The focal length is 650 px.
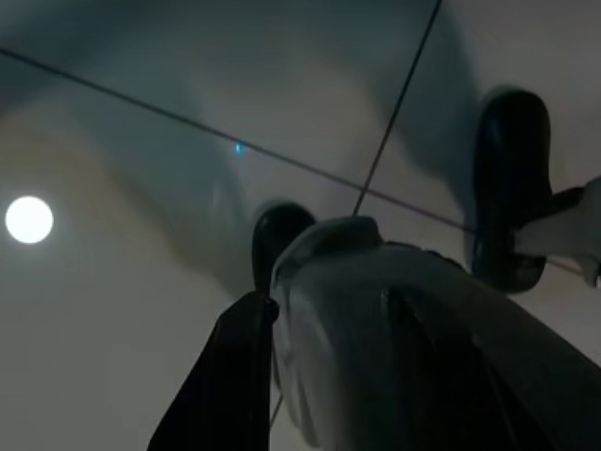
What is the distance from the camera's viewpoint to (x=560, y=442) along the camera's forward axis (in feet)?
0.264

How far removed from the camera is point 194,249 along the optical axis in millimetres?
589

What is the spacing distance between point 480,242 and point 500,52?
175 millimetres

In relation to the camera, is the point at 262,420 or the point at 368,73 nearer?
the point at 262,420

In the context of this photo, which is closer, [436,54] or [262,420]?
[262,420]

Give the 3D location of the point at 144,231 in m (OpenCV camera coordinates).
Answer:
(-0.143, 0.005, 0.581)

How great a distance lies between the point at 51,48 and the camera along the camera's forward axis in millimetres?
540

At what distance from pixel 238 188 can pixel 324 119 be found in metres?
0.101

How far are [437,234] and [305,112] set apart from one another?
16.8 cm

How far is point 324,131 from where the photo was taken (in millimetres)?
594

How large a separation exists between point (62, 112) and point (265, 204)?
200 mm

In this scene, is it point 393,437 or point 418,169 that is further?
point 418,169

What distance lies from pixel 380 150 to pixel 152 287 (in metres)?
0.247

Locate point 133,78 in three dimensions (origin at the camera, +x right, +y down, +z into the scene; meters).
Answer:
(-0.147, -0.130, 0.554)

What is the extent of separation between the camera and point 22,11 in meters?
0.533

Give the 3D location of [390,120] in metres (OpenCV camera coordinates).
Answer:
(0.082, -0.096, 0.587)

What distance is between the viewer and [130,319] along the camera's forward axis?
0.592 m

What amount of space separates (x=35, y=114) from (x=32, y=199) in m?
0.076

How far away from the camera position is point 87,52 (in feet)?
1.788

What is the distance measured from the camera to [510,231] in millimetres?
559

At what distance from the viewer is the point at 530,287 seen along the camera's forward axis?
1.932 ft
